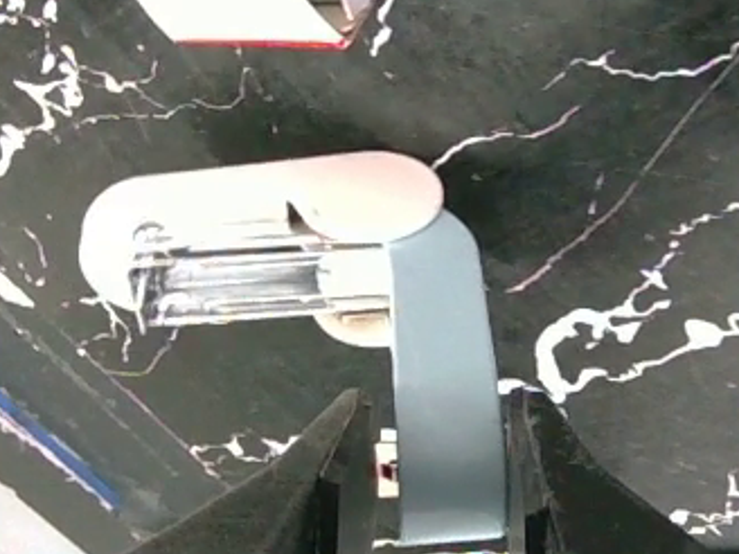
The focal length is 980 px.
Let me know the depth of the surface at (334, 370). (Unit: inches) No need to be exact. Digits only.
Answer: 10
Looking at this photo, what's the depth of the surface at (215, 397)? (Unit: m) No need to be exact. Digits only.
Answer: 0.28
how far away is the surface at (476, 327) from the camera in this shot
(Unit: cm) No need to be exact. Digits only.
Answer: 15
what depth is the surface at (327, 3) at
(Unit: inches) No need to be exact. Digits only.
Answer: 6
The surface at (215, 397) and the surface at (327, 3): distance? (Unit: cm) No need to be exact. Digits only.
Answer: 15
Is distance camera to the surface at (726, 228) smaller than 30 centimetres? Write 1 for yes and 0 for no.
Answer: 1
